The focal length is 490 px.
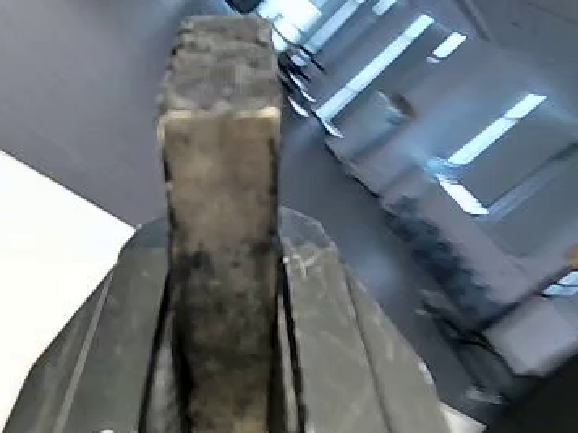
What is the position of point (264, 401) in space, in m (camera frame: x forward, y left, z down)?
(0.074, 0.004, 0.028)

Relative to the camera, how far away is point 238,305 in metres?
0.065

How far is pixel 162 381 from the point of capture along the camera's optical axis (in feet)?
0.196

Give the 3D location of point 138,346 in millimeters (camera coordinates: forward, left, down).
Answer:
(59, 19, 16)

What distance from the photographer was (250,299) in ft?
0.213

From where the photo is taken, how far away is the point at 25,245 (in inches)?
13.85

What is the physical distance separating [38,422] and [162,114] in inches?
1.46

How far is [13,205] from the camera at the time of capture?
1.208ft

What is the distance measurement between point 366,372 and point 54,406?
0.036m

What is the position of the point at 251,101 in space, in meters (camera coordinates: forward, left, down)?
(0.057, 0.004, -0.014)

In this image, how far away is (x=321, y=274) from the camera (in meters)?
0.071

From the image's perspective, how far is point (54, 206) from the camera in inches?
15.86

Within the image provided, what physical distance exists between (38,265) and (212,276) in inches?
13.32

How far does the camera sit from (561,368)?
80.3 centimetres

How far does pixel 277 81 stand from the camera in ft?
0.207
